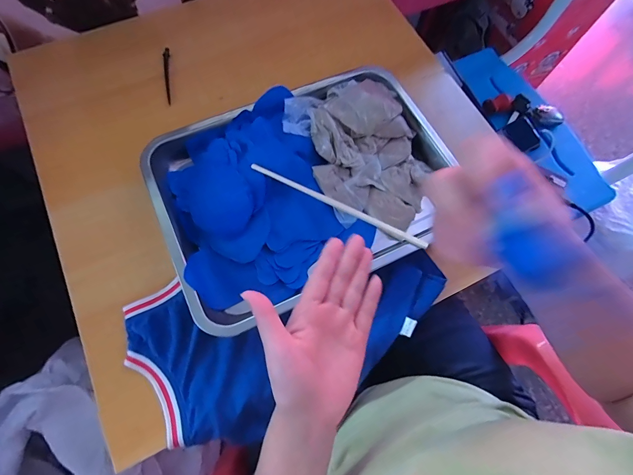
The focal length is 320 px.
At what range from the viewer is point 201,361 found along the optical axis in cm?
35.2

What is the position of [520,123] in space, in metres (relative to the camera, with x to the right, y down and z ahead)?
(0.377, -0.210, 0.598)

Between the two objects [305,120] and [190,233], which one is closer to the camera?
[190,233]

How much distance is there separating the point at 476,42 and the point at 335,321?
1.14 m

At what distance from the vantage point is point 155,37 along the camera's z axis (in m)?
0.60

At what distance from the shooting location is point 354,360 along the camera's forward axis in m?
0.27

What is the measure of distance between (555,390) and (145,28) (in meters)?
0.85

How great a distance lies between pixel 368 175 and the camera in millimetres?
410

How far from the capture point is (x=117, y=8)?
1.774ft

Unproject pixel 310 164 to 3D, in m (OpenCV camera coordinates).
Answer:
(-0.007, -0.095, 0.418)

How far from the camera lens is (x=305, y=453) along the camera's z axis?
0.24 metres

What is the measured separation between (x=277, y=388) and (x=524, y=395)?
36.5 centimetres

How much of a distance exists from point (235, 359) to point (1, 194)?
2.965 feet

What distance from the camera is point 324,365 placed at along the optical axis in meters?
0.26

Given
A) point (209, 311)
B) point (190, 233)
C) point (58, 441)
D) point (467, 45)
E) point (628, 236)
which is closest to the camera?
point (209, 311)

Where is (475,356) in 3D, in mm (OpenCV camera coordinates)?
(210, 157, 427)

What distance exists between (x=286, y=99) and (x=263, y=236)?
194 millimetres

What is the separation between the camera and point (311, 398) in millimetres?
244

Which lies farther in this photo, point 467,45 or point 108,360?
point 467,45

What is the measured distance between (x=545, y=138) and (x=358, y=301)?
0.53m

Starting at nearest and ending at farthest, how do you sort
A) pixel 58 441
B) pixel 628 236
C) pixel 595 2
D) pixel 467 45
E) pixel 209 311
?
1. pixel 209 311
2. pixel 58 441
3. pixel 628 236
4. pixel 595 2
5. pixel 467 45

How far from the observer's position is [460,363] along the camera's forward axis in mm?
429
